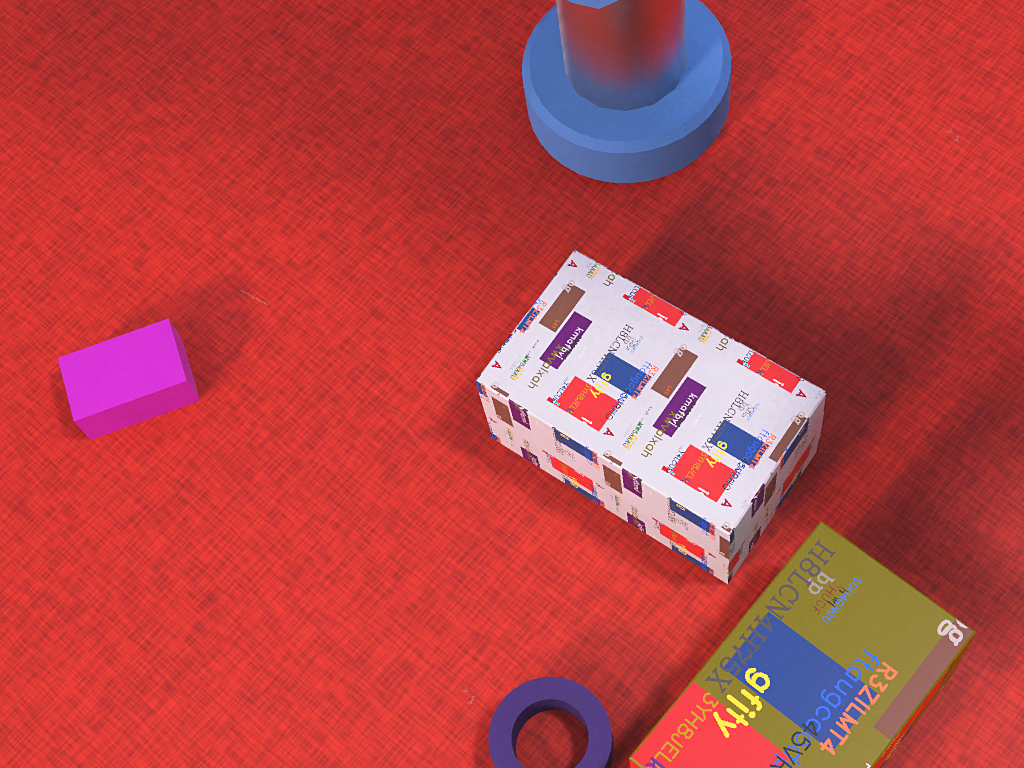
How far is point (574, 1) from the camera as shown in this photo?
0.694 m

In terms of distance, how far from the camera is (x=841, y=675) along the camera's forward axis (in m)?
0.638

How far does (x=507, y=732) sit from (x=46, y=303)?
1.047 ft

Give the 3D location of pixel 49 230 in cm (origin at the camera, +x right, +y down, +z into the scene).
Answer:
(-23.2, -7.7, 83.3)

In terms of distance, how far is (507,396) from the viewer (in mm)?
697

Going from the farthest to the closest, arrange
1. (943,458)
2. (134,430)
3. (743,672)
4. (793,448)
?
(134,430) > (943,458) > (793,448) > (743,672)

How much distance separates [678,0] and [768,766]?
13.09 inches

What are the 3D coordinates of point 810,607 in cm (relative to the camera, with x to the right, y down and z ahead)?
(11.7, 8.7, 65.0)

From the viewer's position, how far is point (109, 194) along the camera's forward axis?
838mm

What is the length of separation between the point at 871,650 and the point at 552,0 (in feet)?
1.280

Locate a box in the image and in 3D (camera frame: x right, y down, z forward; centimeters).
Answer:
(652, 413), at (5.8, 1.2, 68.7)

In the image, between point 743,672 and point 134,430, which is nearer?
point 743,672

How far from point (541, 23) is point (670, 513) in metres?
0.266

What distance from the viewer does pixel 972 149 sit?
31.38 inches

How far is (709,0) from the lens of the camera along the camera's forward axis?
2.783 ft

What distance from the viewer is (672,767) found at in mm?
630

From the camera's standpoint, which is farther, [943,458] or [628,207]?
[628,207]

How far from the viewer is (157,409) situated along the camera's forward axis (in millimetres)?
778
